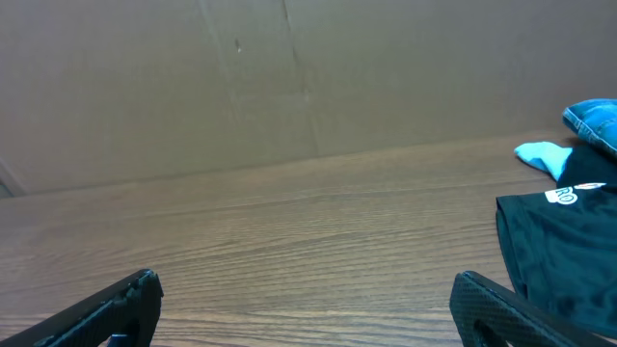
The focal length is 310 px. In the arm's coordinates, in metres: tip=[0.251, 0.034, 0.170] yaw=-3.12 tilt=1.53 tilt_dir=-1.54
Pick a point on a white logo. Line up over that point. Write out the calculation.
White logo: at (562, 196)
Spot straight below the gripper: below the image
Gap right in the image ≈ 0.258 m
Gap up in the image ≈ 0.229 m
Image right, in the arm's axes = (cos(yaw), sin(yaw)) = (cos(-3.12), sin(-3.12)) = (-1.000, -0.022)
Image up, in the arm's axes = (-sin(yaw), cos(yaw)) = (0.022, -1.000)
Move = gap right × image right + gap up × image up = 0.258 × (-1.000, -0.022) + 0.229 × (0.022, -1.000) = (-0.253, -0.235) m
Target = tip + move = (0.251, 0.034) + (-0.253, -0.235) = (-0.002, -0.201) m
Distance to move = √((-0.253)² + (-0.235)²) = 0.345 m
Lined up already (within 0.02 m)? 0.345 ≥ 0.02, so no
